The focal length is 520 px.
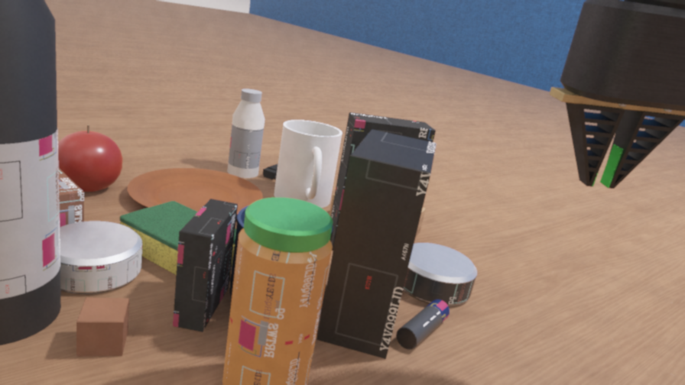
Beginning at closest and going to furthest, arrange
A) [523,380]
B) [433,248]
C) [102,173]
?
[523,380]
[433,248]
[102,173]

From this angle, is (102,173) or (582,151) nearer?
(582,151)

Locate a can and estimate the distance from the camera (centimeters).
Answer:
[98, 257], 45.3 centimeters

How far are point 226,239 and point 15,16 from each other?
0.227m

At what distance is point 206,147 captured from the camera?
0.913 m

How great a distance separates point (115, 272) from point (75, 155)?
0.223 metres

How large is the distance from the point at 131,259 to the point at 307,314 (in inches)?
8.52

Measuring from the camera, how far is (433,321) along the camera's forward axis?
1.581 feet

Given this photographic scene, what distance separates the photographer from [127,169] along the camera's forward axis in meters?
0.749

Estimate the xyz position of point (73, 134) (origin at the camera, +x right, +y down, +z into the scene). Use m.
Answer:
(-0.327, -0.070, 0.633)

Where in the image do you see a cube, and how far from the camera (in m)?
(102, 327), 0.381 m

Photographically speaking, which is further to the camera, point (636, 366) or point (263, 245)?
point (636, 366)

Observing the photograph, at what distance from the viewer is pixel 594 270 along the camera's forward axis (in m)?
0.698

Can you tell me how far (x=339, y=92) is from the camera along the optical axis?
1689 mm

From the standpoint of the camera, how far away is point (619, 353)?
1.693ft

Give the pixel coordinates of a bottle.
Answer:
(246, 136)

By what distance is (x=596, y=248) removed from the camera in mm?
774

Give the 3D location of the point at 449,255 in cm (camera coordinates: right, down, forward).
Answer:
(12.0, 7.0, 57.9)

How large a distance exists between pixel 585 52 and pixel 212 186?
52.4 cm

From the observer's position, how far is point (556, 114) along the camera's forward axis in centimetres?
209.8

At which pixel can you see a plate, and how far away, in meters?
[192,188], 0.715 meters
